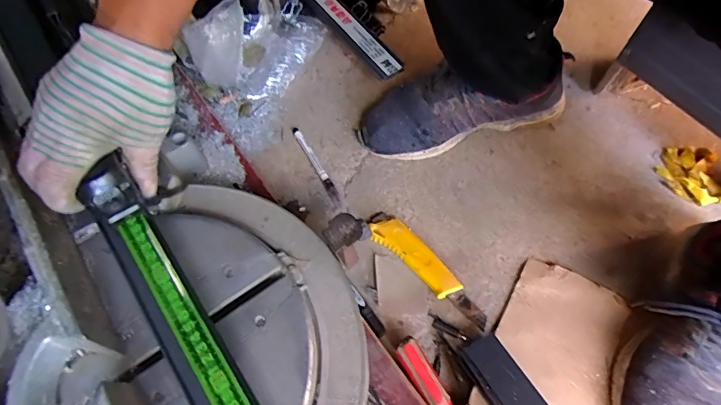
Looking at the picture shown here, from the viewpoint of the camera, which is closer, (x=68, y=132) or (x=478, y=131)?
(x=68, y=132)

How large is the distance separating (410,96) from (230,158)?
9.99 inches

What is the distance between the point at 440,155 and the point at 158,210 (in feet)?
1.173

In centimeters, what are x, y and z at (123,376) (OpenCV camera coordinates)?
(-19.9, 14.6, 37.0)

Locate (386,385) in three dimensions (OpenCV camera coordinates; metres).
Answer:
(0.026, 0.180, 0.433)

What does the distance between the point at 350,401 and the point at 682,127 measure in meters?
0.589

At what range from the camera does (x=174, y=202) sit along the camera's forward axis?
0.455m

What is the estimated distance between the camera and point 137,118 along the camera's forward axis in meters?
0.341

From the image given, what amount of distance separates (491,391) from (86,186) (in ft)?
1.311

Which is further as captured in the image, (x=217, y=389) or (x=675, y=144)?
(x=675, y=144)

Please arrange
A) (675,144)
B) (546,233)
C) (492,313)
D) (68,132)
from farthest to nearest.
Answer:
(675,144)
(546,233)
(492,313)
(68,132)

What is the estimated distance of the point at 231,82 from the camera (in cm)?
60.8

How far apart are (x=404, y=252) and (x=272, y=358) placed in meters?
0.205

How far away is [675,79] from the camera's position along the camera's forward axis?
0.522 metres

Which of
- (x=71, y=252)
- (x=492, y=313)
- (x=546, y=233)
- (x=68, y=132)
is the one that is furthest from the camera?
(x=546, y=233)

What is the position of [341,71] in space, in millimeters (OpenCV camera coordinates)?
(-30, -205, 685)

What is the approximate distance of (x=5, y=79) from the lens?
0.557 metres

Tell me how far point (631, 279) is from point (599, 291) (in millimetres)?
50

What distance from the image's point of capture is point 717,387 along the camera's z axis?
40.3 cm

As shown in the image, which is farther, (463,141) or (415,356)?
(463,141)

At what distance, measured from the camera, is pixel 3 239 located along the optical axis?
0.508 meters

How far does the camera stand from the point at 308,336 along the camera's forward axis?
385 millimetres

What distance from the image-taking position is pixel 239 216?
0.458 m
